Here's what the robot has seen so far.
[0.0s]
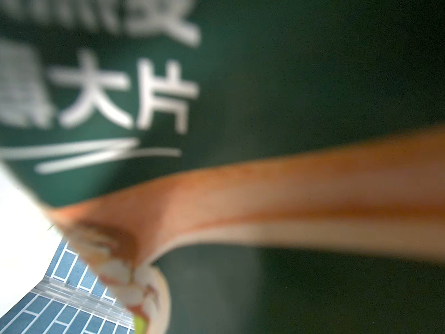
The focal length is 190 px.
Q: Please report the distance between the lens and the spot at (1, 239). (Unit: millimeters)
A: The distance between the lens and the spot at (1, 239) is 281 mm.
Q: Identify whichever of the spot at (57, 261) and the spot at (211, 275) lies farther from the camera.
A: Of the spot at (57, 261) and the spot at (211, 275), the more distant from the viewpoint is the spot at (57, 261).
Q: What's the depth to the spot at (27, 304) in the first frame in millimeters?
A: The spot at (27, 304) in the first frame has a depth from the camera of 473 mm.
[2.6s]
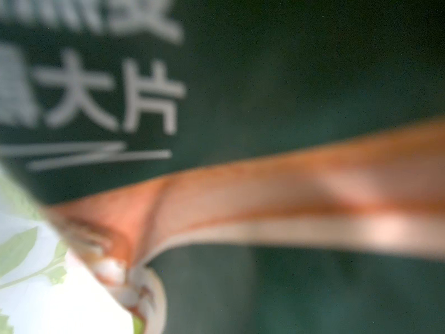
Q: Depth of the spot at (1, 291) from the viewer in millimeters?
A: Measured from the camera, the spot at (1, 291) is 142 mm away.
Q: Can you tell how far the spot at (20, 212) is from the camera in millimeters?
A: The spot at (20, 212) lies at roughly 152 mm from the camera.
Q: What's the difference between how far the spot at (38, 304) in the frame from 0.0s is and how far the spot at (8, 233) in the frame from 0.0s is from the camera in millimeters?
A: The extra depth of the spot at (38, 304) in the frame from 0.0s over the spot at (8, 233) in the frame from 0.0s is 196 mm.
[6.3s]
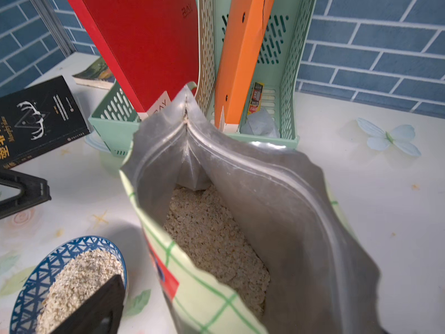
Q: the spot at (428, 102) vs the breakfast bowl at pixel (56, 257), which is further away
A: Comparing the breakfast bowl at pixel (56, 257) and the spot at (428, 102), the more distant object is the spot at (428, 102).
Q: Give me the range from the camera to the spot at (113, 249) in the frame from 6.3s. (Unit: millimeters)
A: The depth of the spot at (113, 249) in the frame from 6.3s is 222 mm.
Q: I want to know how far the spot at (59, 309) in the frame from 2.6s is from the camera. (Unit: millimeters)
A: The distance between the lens and the spot at (59, 309) in the frame from 2.6s is 195 mm.
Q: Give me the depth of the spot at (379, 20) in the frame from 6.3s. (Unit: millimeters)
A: The spot at (379, 20) in the frame from 6.3s sits 376 mm from the camera.
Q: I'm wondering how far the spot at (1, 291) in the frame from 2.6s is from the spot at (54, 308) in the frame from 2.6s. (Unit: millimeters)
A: The segment joining the spot at (54, 308) in the frame from 2.6s and the spot at (1, 291) in the frame from 2.6s has a length of 67 mm.
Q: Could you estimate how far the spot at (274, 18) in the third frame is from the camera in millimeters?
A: The spot at (274, 18) in the third frame appears at a camera distance of 385 mm.
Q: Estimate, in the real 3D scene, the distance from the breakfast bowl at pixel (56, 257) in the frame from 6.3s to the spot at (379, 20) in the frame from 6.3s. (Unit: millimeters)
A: The straight-line distance between the breakfast bowl at pixel (56, 257) in the frame from 6.3s and the spot at (379, 20) in the frame from 6.3s is 630 mm.
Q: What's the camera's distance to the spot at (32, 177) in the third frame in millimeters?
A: Along the camera's viewing axis, the spot at (32, 177) in the third frame is 125 mm out.
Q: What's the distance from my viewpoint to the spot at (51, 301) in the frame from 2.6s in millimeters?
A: The spot at (51, 301) in the frame from 2.6s sits 184 mm from the camera.
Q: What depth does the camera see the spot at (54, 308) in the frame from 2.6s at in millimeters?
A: The estimated depth of the spot at (54, 308) in the frame from 2.6s from the camera is 189 mm.
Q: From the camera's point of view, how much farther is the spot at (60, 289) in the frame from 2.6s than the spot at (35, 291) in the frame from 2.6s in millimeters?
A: The front-to-back separation from the spot at (35, 291) in the frame from 2.6s back to the spot at (60, 289) in the frame from 2.6s is 26 mm.
